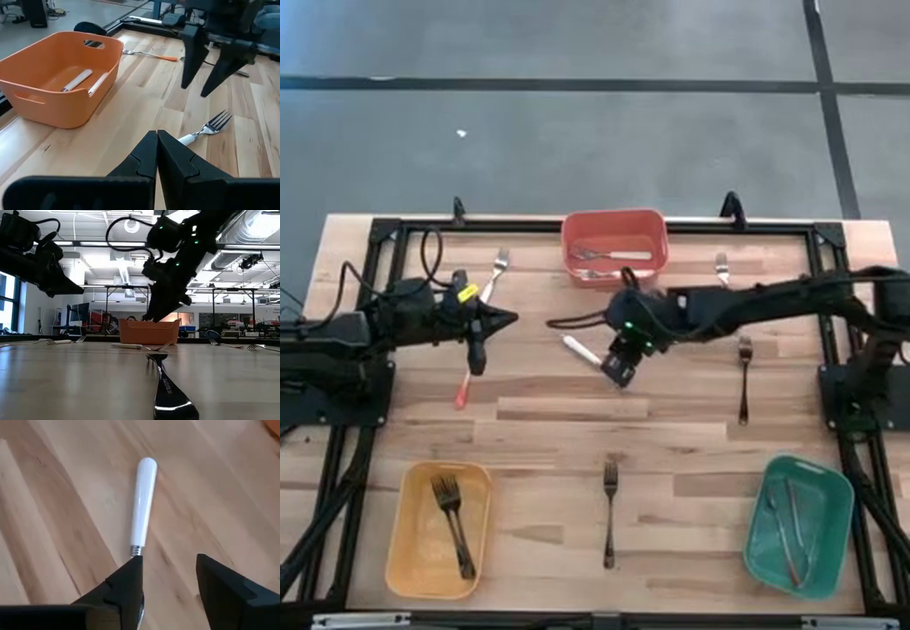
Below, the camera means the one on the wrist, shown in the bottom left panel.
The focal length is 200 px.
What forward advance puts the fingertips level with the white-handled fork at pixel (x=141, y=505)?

About 85 mm.

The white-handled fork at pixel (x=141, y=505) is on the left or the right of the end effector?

Left.

